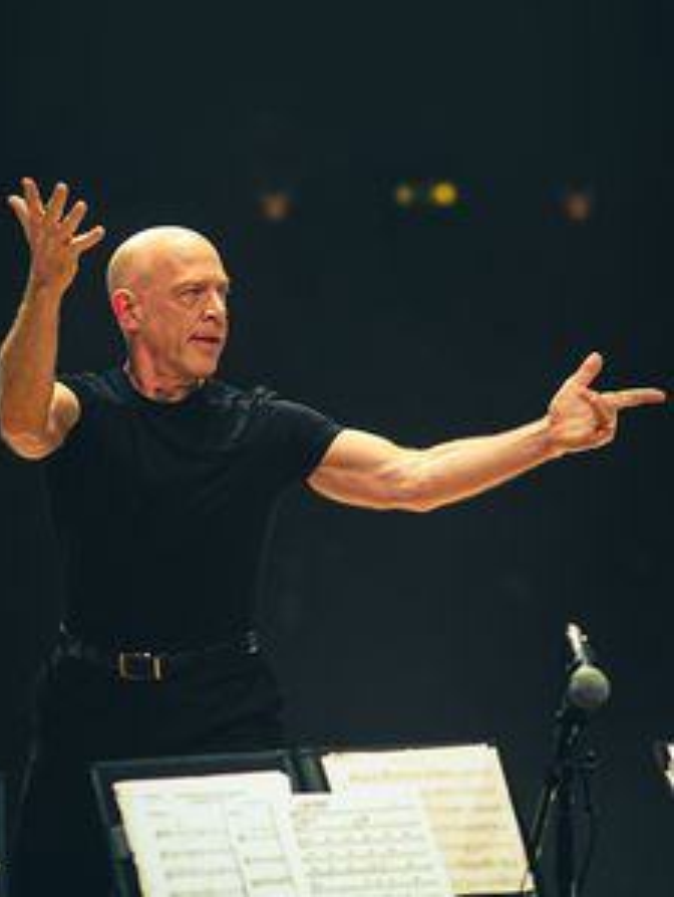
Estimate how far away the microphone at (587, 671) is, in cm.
656.6
